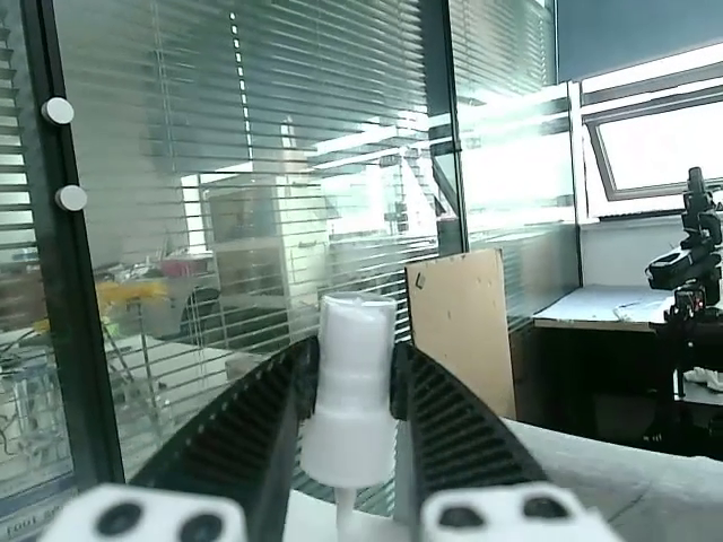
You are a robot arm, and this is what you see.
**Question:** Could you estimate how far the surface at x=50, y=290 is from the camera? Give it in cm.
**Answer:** 58.9

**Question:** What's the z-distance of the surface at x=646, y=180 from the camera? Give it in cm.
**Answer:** 181.5

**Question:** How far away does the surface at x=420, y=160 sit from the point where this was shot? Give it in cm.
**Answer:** 117.1

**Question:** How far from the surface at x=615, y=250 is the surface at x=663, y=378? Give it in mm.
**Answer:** 914

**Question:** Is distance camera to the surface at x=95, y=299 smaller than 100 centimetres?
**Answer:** yes

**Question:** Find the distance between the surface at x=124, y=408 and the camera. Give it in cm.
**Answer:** 66.0

